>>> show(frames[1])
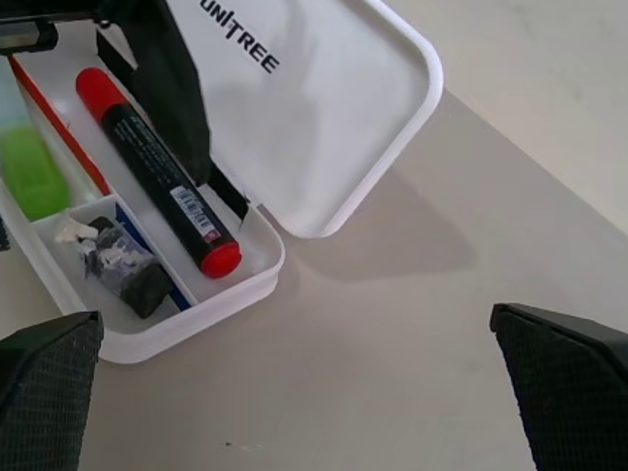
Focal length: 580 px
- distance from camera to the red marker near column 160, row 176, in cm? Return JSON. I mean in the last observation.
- {"result_cm": 23.5}
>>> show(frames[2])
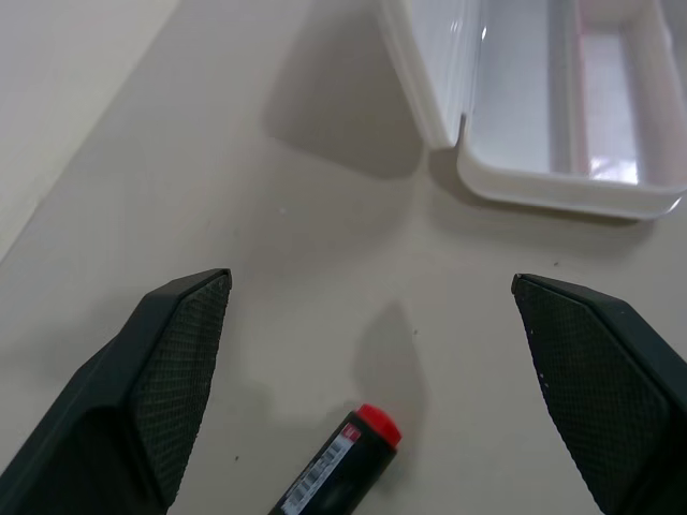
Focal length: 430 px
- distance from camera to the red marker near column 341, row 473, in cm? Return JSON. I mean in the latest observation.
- {"result_cm": 12.7}
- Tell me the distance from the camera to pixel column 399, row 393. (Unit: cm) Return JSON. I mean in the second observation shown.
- {"result_cm": 14.9}
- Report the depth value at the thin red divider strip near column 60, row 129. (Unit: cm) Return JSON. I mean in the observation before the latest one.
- {"result_cm": 24.7}
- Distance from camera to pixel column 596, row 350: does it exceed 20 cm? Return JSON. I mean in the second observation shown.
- {"result": false}
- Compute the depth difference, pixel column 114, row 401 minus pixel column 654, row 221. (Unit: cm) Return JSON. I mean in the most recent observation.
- {"result_cm": -12.0}
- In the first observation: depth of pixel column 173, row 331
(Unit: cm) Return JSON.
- {"result_cm": 20.6}
